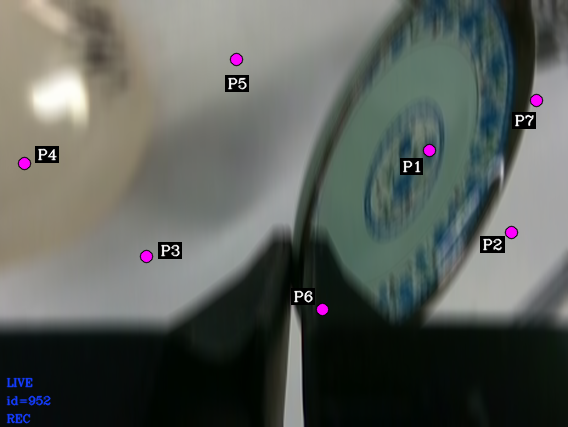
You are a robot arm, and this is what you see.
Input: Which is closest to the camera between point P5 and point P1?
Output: Point P1 is in front.
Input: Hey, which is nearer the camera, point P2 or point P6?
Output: Closer: point P6
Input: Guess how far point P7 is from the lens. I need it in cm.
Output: Close to 43.0 centimeters.
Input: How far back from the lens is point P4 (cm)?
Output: Approximately 25.3 centimeters.
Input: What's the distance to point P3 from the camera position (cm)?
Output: Looks like 28.9 centimeters.
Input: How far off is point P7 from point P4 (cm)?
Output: Estimated: 42.2 centimeters.
